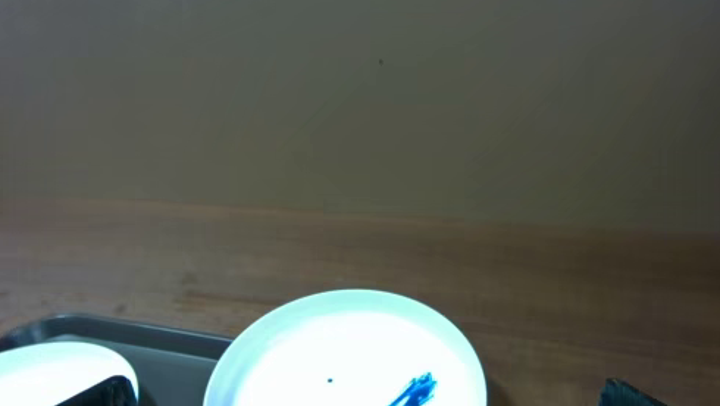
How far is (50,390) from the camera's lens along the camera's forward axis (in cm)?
35.2

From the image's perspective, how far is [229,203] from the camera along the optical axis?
69.1 cm

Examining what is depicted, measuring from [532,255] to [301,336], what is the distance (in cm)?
29.3

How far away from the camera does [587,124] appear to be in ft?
1.759

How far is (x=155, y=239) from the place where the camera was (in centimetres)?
60.8

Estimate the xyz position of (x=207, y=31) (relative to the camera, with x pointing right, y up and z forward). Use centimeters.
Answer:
(-18.7, 21.0, 59.8)

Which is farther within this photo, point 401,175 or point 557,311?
point 401,175

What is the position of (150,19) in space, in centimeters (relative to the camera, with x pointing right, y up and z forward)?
(-26.2, 22.9, 60.9)

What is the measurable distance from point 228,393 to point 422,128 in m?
0.380

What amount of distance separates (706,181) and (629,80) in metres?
0.150

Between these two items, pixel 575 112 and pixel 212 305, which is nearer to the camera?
pixel 212 305

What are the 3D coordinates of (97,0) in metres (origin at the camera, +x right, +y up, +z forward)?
(-0.331, 0.255, 0.614)

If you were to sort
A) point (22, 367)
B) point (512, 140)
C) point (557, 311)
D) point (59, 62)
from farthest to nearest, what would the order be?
1. point (59, 62)
2. point (512, 140)
3. point (557, 311)
4. point (22, 367)

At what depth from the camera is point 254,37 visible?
23.13 inches

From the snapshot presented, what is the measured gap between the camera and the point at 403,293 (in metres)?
0.468

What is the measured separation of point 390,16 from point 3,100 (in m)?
0.588

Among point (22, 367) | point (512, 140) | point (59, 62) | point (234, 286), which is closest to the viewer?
point (22, 367)

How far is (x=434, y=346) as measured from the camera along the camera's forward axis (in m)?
0.347

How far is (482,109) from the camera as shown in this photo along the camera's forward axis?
1.827 ft

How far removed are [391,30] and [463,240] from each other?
25.7cm

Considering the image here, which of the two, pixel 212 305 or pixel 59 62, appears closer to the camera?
pixel 212 305

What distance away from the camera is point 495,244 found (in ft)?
1.833

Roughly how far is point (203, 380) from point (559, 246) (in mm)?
408
